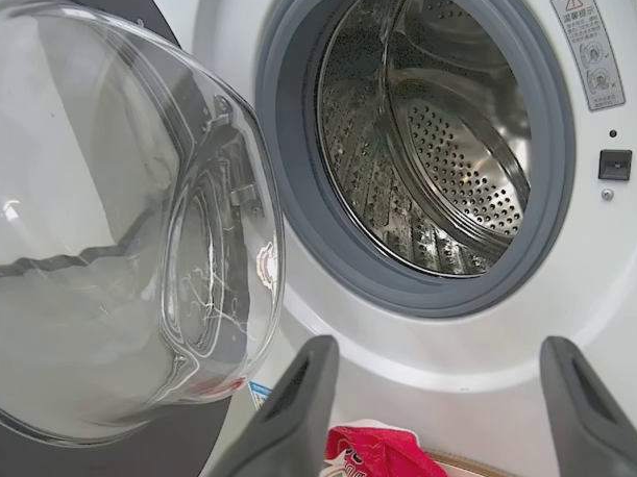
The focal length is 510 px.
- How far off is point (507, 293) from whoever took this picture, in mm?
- 436mm
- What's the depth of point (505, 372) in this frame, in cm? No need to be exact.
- 46cm
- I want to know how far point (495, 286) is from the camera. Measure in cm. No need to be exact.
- 44cm
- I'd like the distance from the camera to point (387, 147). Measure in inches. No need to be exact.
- 31in
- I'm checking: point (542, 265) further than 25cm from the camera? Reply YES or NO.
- YES
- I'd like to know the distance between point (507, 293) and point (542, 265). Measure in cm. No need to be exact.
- 5cm
